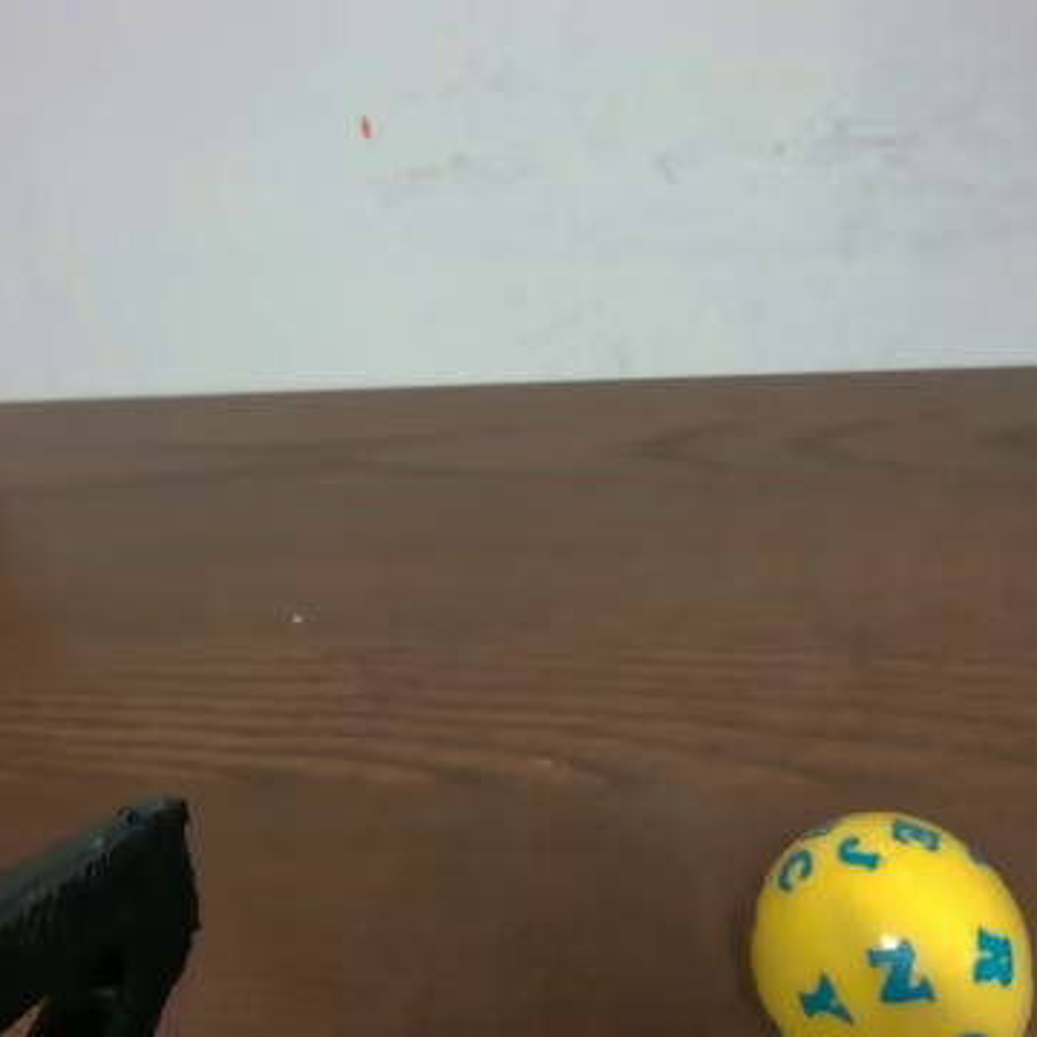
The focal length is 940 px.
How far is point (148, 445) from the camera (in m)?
0.572
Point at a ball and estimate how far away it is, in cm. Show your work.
Position in the image: (891, 934)
Edges: (756, 924), (1024, 924)
Span in the image = 1024 - 756 = 268 px
Physical span ~ 6.0 cm
Depth = focal length * physical span / span in the image = 940 * 6.0 / 268 = 21.0 cm
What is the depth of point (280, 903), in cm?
28.8
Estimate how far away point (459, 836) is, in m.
0.306
